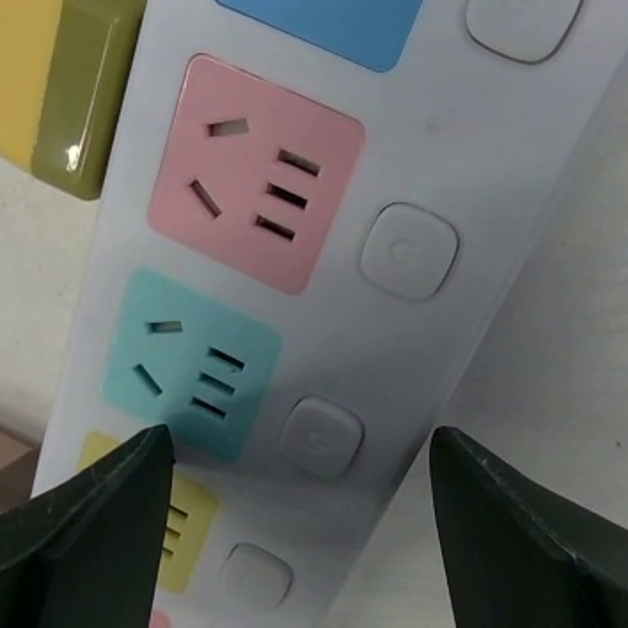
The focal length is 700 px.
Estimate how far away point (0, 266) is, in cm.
18.3
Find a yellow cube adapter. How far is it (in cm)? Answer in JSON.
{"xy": [31, 29], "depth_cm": 12.7}
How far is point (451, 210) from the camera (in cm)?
11.8
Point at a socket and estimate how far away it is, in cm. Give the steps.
Location: (259, 158)
Edge pixels: (168, 141), (336, 212)
Apparent size = sqrt((336 - 168)^2 + (212 - 141)^2) = 182 px
Physical size: about 3.3 cm
Depth = focal length * physical size / apparent size = 700 * 3.3 / 182 = 12.7 cm
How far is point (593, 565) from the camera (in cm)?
7.6
